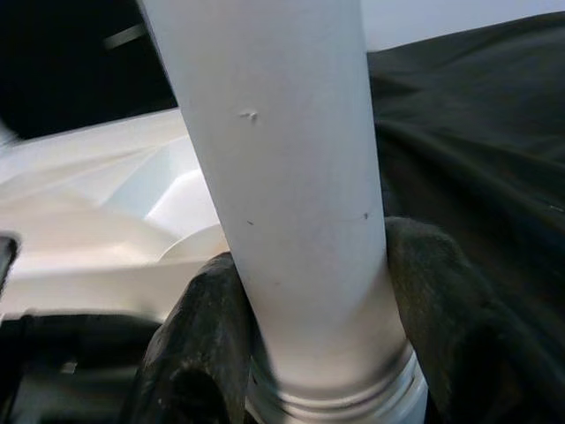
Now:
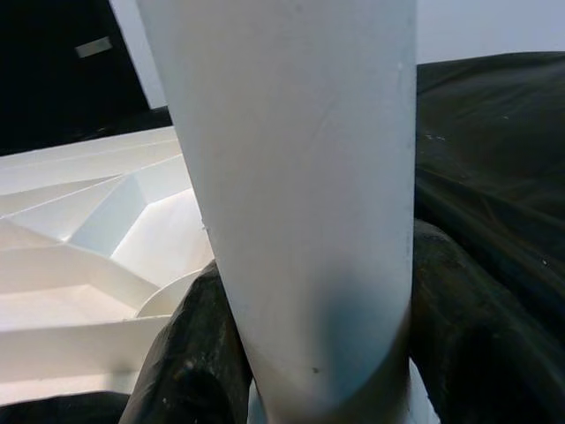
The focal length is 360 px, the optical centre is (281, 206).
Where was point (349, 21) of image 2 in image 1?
out of view
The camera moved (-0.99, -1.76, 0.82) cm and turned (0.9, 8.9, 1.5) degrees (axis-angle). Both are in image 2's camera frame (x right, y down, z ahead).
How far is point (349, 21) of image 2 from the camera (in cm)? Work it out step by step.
In image 1: out of view, so can't triangulate
Depth by eye ≈ 4.8 cm
